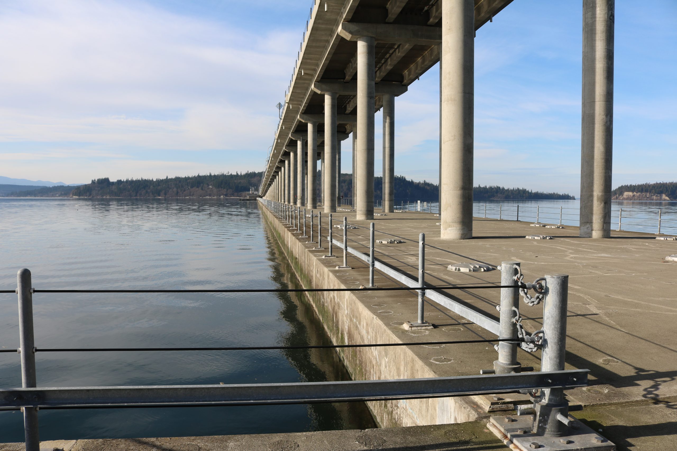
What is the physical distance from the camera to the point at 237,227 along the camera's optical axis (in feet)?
148

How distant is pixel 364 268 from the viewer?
1023 cm

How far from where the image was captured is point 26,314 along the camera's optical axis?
3.12 m

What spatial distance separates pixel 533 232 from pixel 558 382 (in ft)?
55.5

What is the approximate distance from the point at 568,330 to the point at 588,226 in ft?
41.9

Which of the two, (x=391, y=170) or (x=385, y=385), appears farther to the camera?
(x=391, y=170)

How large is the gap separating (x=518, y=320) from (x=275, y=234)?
3211 centimetres

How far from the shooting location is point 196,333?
11.1 meters

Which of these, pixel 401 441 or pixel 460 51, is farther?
pixel 460 51

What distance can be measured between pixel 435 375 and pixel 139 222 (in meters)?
51.6

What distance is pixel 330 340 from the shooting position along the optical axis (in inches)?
394

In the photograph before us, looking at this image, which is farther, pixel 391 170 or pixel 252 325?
pixel 391 170

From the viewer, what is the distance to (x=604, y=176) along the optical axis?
1611 cm

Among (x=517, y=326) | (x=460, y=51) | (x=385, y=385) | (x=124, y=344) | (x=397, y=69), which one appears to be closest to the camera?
(x=385, y=385)

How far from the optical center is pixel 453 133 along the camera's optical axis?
1554 cm

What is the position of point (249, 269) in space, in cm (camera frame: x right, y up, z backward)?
(-371, -186, -2041)

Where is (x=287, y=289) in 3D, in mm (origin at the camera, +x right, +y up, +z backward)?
(-437, -554, -4191)

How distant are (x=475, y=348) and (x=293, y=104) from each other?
45436 mm

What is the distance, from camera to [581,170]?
16.5m

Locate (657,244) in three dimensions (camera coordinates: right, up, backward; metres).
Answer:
(9.49, -0.58, -14.55)

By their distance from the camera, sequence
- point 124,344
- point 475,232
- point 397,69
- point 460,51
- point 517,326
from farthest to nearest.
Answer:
point 397,69
point 475,232
point 460,51
point 124,344
point 517,326

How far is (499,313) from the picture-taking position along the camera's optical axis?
20.0 feet

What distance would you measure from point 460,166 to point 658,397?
12.6 metres
